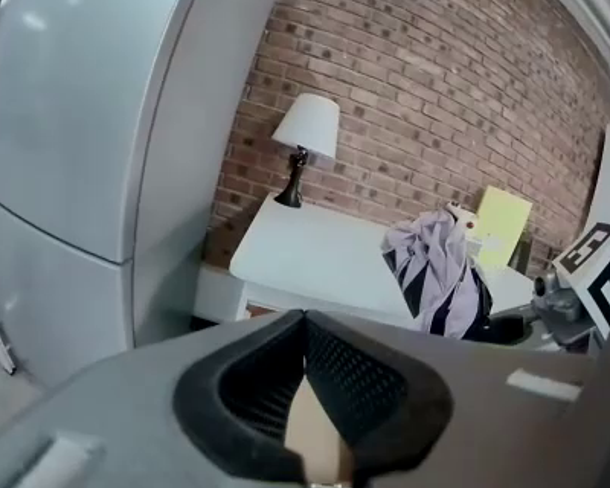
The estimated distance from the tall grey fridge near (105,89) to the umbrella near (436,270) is 42 centimeters.
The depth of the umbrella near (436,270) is 17 centimeters.
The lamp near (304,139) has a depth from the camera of 61 centimeters.
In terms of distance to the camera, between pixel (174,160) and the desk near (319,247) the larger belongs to the desk near (319,247).
